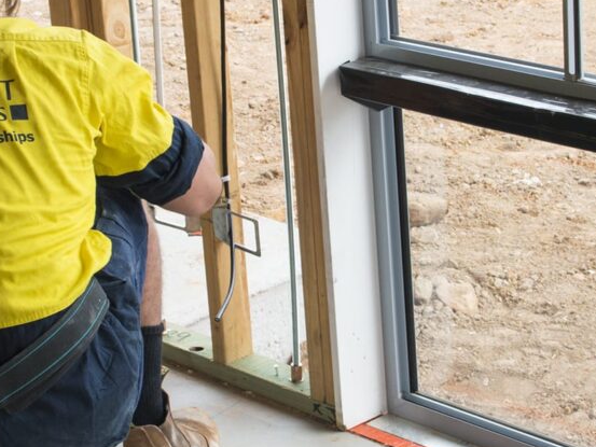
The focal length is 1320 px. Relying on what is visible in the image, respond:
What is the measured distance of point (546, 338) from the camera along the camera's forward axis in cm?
270

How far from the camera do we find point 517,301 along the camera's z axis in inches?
107

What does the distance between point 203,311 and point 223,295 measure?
0.46 meters

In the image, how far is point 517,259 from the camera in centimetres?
269

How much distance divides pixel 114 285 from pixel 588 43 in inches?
37.9

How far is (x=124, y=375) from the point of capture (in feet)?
7.62

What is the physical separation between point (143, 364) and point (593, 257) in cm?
91

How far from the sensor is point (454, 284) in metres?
2.84

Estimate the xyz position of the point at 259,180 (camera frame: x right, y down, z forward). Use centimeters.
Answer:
(-12, -13, 405)

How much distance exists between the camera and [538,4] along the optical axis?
245 centimetres

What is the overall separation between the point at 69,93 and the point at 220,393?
1.23 meters

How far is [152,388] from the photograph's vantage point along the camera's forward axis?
2.71m

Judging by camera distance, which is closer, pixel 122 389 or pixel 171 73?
pixel 122 389

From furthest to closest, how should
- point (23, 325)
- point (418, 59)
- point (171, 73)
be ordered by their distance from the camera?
point (171, 73) → point (418, 59) → point (23, 325)

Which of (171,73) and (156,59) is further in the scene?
(171,73)

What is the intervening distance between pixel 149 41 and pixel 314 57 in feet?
6.55

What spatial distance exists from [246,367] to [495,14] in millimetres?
1107

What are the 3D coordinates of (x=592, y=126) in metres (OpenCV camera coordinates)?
(0.52, -0.17, 2.32)

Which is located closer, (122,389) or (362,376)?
(122,389)

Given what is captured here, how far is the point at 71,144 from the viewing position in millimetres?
2145

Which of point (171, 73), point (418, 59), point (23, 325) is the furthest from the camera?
point (171, 73)

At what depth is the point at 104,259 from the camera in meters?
2.29

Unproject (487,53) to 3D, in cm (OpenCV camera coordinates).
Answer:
(37, -33, 258)
